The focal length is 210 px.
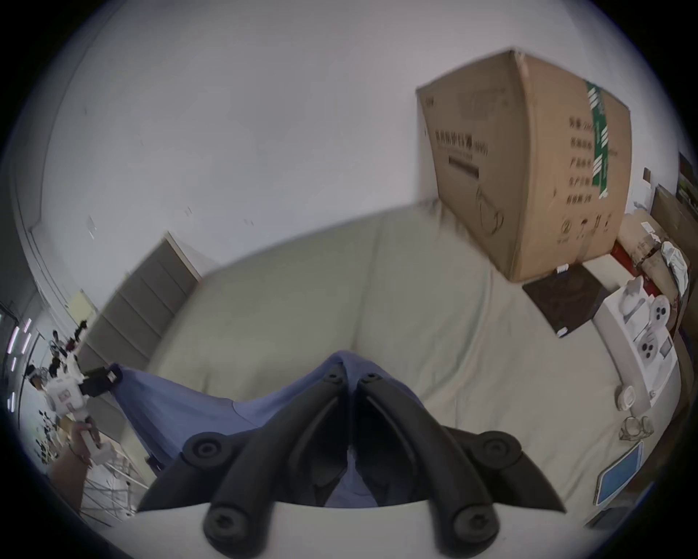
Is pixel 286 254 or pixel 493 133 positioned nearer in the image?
pixel 493 133

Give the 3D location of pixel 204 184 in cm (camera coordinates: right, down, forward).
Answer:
(-74.2, -48.9, 81.5)

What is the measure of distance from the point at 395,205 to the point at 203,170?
3.195ft

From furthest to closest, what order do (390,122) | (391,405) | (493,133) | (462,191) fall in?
1. (390,122)
2. (462,191)
3. (493,133)
4. (391,405)

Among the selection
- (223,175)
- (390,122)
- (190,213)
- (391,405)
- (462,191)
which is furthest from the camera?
(190,213)

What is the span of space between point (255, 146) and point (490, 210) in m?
0.930

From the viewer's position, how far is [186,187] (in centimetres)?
81.0

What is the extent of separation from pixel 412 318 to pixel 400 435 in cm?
41.0

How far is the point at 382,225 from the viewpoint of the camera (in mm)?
809

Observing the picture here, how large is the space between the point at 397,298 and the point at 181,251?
4.458ft

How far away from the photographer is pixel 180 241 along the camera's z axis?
1.021 m

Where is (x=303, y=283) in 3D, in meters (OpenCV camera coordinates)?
(-0.154, 0.013, 0.682)

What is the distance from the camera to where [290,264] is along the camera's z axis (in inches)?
32.15

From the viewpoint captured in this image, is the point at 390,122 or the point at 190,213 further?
the point at 190,213

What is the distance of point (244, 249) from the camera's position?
3.528ft

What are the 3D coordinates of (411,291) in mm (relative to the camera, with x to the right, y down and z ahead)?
(158, 29, 504)

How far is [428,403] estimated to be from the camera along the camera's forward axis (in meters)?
0.299

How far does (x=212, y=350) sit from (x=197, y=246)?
2.657 feet

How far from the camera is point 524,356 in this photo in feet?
0.918

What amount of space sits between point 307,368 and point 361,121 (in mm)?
890

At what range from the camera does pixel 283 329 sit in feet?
1.797

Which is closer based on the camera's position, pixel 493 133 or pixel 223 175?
pixel 493 133

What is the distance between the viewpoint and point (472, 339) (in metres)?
0.354
